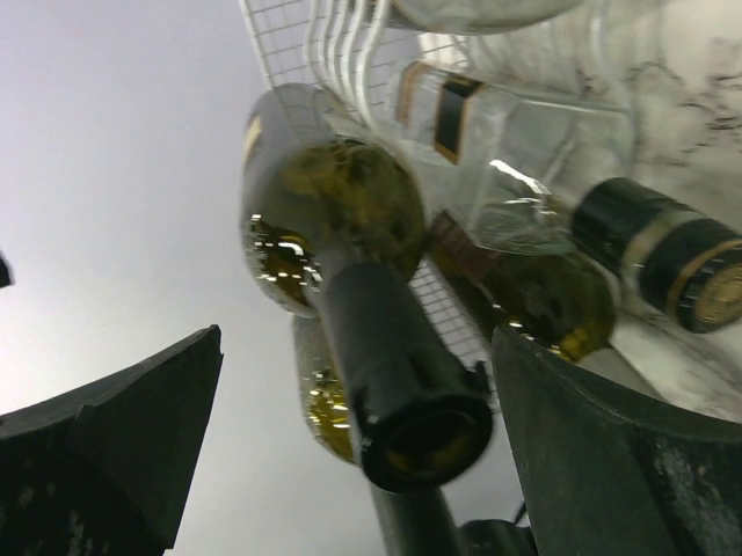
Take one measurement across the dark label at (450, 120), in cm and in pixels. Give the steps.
Real span: about 3.7 cm
Edges: (440, 152), (465, 77)
Apparent span = sqrt((465 - 440)^2 + (152 - 77)^2) = 79 px
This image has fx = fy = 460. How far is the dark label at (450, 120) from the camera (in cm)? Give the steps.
Depth = focal length * real span / apparent span = 460 * 3.7 / 79 = 21.5 cm
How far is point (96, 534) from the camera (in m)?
0.081
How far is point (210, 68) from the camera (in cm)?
46.3
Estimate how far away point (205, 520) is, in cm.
55.1
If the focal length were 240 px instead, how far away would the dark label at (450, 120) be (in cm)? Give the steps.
Depth = focal length * real span / apparent span = 240 * 3.7 / 79 = 11.2 cm
